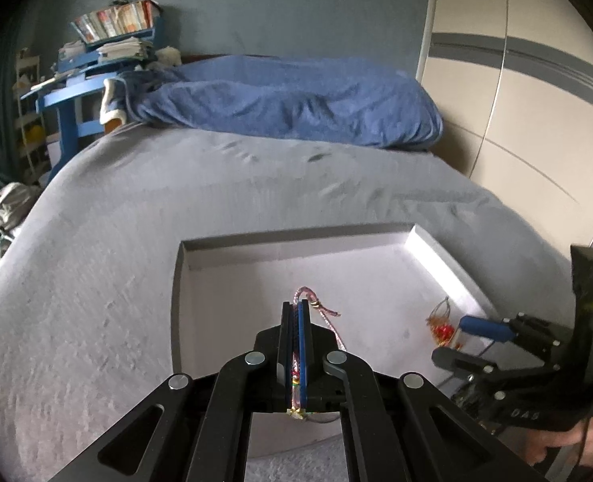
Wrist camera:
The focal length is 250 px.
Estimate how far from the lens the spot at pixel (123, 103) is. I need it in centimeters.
Roughly 61.6 cm.
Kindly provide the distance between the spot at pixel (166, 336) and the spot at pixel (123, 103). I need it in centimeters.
My estimate is 88.5 cm.
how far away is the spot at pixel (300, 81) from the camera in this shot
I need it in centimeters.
Around 88.1 cm.
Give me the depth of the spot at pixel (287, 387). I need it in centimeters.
It's roughly 6.9 cm from the lens.
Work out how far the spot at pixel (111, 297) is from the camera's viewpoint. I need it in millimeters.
Roughly 190 mm.
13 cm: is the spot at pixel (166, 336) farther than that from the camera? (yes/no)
yes
